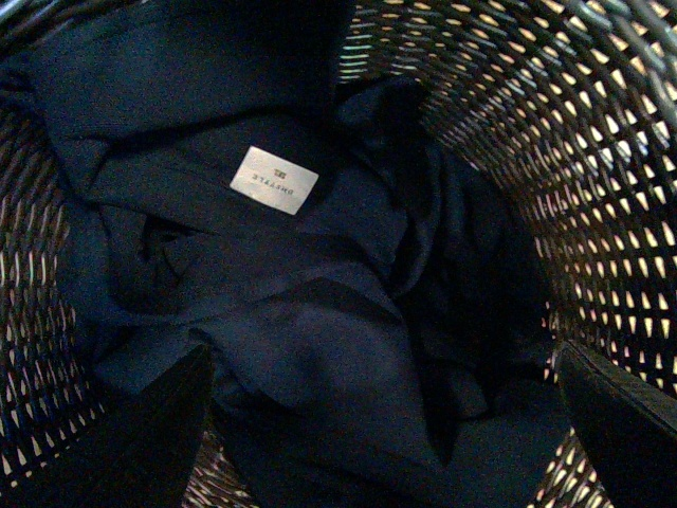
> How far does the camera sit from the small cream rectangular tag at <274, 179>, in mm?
209 mm
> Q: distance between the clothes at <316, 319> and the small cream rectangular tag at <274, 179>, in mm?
72 mm
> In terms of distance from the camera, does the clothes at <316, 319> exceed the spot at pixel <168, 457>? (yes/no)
yes
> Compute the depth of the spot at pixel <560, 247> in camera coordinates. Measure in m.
0.25 m
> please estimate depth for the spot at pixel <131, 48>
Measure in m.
0.16 m
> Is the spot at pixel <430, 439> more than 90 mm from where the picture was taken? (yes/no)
yes
